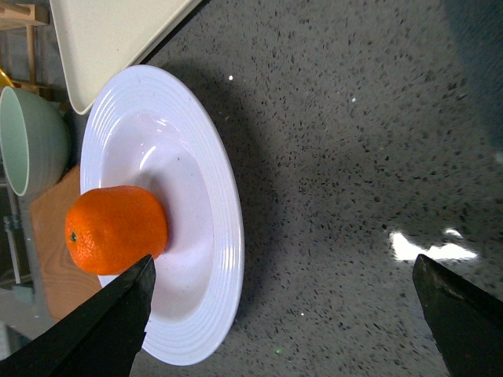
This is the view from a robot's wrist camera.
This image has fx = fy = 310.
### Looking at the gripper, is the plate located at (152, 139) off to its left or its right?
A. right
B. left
B

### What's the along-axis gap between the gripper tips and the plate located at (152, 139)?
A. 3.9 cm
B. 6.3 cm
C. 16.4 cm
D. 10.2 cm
C

